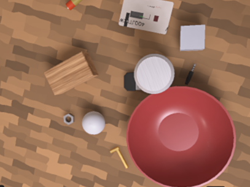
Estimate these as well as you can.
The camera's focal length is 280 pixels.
Operator: What's the camera depth reading for the bowl at (181, 138)?
Robot: 50.4 centimeters
Operator: the depth at the can at (154, 73)?
Robot: 37.3 centimeters
Operator: Tell me the distance from the viewpoint to the hex key at (120, 155).
Robot: 52.3 centimeters
Operator: camera to the plug at (130, 82) distance pls
Robot: 50.7 centimeters
Operator: please estimate depth for the surface at (98, 88)
Robot: 52.6 centimeters
